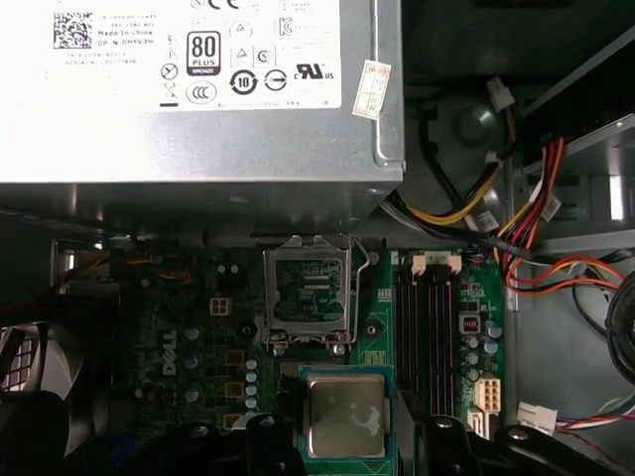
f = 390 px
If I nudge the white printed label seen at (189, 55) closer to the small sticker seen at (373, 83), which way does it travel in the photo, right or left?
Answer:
right
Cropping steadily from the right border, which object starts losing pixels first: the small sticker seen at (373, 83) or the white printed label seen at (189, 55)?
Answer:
the small sticker
